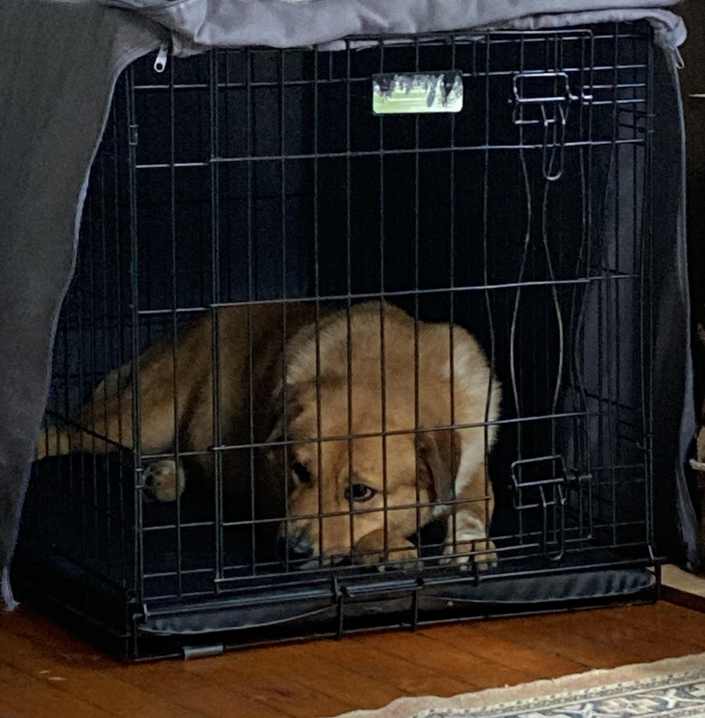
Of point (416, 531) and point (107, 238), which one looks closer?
point (416, 531)

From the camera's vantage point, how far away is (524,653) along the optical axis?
532 cm

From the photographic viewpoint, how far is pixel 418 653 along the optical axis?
5328mm

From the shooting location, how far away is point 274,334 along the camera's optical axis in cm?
671

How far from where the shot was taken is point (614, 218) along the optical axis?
233 inches

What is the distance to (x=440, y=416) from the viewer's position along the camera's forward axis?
5.97 meters

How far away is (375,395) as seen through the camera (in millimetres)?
5870

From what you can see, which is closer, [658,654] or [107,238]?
[658,654]

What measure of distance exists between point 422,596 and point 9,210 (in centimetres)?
119

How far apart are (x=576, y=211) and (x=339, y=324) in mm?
649

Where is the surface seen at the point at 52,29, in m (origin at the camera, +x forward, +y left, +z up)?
(5.19, 0.58, 0.64)

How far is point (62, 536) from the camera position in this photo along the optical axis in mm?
6073

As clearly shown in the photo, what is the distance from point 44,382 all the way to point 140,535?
1.16ft

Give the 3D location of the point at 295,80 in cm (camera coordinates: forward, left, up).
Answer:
(699, 15, 73)

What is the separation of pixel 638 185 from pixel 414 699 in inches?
63.6

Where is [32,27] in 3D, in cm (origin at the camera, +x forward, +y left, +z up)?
(535, 64, 67)

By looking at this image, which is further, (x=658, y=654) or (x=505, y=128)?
(x=505, y=128)

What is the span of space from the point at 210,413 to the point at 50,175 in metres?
1.66

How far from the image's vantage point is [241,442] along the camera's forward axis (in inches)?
262

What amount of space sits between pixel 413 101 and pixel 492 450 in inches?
60.8

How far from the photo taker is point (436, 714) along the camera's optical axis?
4.69 m
